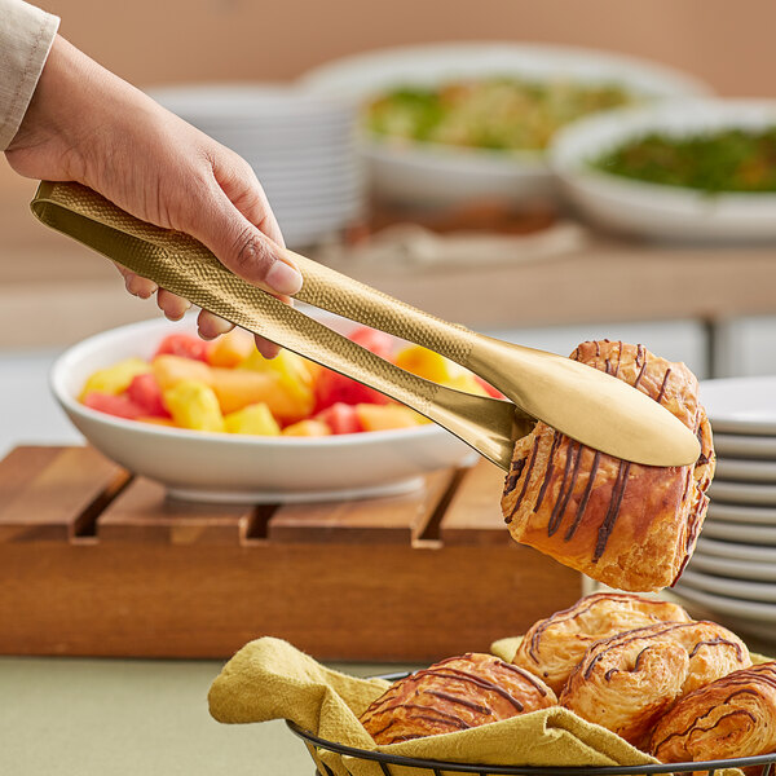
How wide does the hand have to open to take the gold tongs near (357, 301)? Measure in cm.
About 3.5 centimetres
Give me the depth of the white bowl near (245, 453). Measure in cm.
About 105.4 centimetres
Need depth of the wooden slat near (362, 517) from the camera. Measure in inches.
About 41.4 inches
